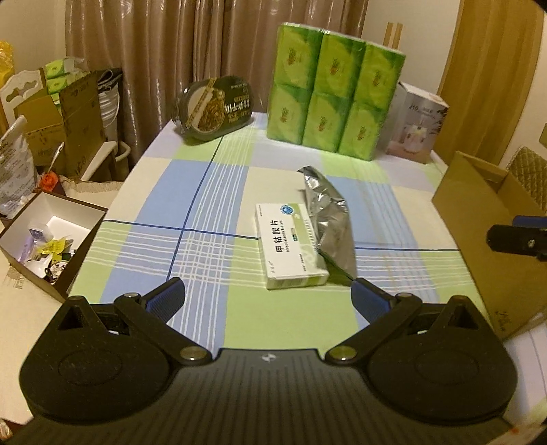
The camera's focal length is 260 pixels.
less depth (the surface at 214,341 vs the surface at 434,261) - the surface at 214,341
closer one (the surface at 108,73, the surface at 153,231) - the surface at 153,231
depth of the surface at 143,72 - 1185mm
